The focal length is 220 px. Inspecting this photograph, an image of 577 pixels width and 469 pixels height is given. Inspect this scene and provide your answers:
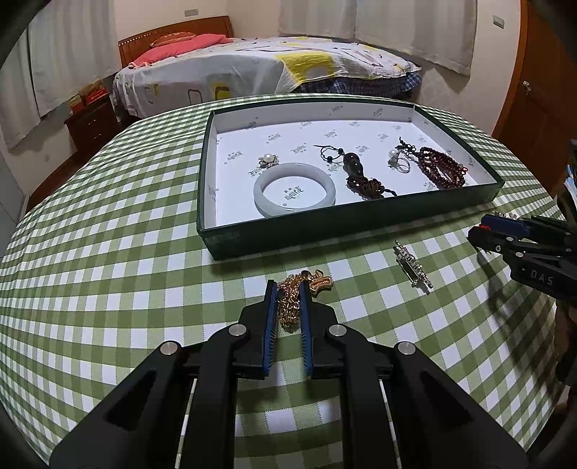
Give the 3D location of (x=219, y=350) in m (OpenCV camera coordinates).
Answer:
(-0.023, 0.039, 0.064)

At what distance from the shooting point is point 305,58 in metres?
0.44

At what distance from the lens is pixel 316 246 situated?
158 mm

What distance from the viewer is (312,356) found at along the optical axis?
0.07 metres

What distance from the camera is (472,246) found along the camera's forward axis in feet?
0.51

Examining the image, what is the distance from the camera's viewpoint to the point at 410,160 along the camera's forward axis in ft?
0.76

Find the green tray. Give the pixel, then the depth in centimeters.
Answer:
(325, 227), 14.7 centimeters

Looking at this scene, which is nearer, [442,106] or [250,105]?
[250,105]

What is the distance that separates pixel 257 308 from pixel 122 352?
0.359 ft

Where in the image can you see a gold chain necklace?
[290, 307]

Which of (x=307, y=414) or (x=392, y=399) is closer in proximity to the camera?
(x=392, y=399)

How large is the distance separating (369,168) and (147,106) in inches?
54.36

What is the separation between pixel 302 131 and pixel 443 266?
0.734ft

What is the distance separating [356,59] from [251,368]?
1.02 metres

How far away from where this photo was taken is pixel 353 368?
0.187 feet

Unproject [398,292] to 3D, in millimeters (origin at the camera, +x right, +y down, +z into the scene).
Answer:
(74, 40, 134)

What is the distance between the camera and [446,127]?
0.793 ft

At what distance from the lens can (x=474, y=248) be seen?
154 mm

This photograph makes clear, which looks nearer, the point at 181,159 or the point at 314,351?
the point at 314,351
